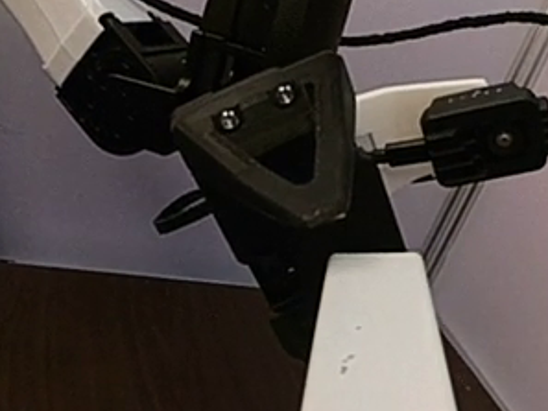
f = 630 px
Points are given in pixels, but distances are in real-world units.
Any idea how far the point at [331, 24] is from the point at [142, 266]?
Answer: 59.1 centimeters.
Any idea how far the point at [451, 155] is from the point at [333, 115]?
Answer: 7.3 centimeters.
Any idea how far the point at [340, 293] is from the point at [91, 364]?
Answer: 52.5 centimeters.
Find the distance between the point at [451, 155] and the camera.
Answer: 24.9 centimeters.
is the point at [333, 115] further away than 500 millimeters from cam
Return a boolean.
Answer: False
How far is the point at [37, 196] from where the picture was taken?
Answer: 74.1 centimeters.
